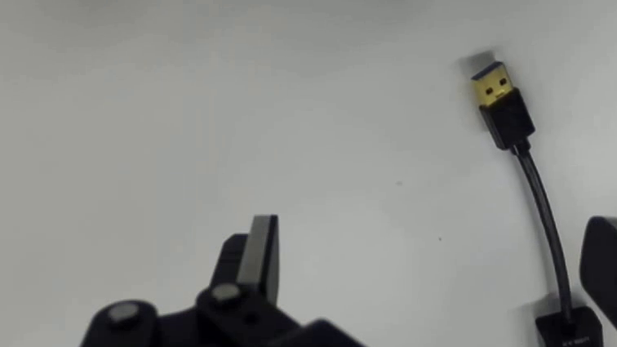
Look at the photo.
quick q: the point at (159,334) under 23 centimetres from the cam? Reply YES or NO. YES.
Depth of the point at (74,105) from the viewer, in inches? 8.1 inches.
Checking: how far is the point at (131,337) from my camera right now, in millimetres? 101 millimetres.
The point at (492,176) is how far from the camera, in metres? 0.225 metres.
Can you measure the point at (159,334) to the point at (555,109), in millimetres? 168 millimetres.
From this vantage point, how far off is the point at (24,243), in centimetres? 23.9 centimetres.
